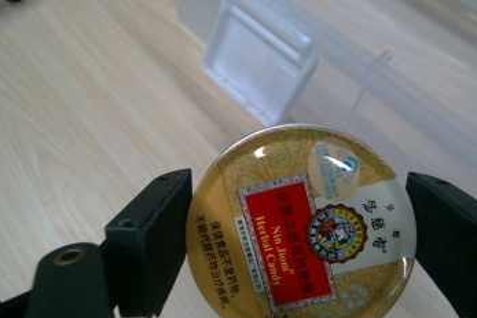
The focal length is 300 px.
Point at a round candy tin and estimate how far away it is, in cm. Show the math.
Location: (301, 223)
Edges: (187, 227), (414, 227)
Size in the image = 414 − 187 = 227 px
Real size ≈ 5.7 cm
Distance from the camera = focal length × real size ÷ size in the image = 300 × 5.7 ÷ 227 = 7.5 cm
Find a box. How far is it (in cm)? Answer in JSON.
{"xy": [426, 75], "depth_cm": 25.6}
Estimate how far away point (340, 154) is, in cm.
7.6
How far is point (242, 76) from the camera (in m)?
0.19
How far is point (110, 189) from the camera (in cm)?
21.7
